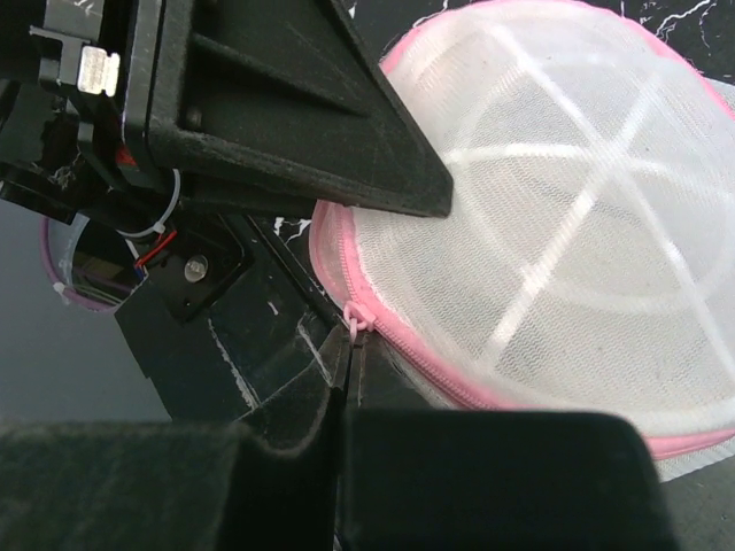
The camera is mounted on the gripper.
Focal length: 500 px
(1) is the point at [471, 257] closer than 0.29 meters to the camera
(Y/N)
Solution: Y.
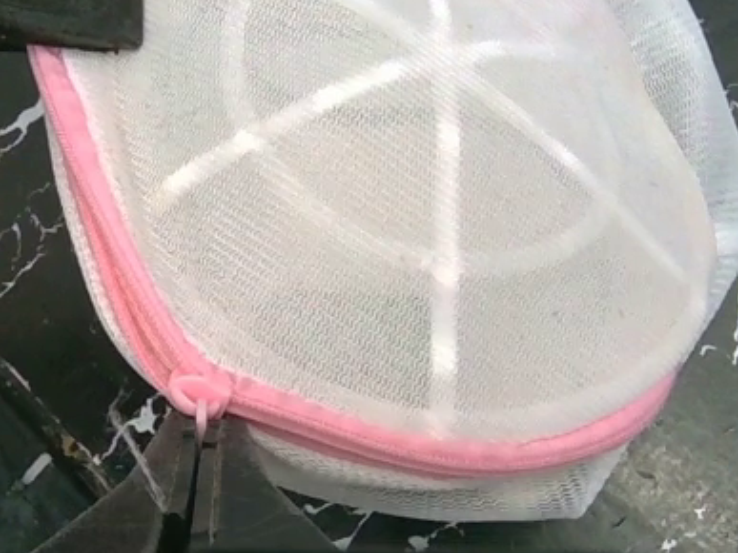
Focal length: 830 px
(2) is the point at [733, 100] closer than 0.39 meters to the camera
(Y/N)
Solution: Y.
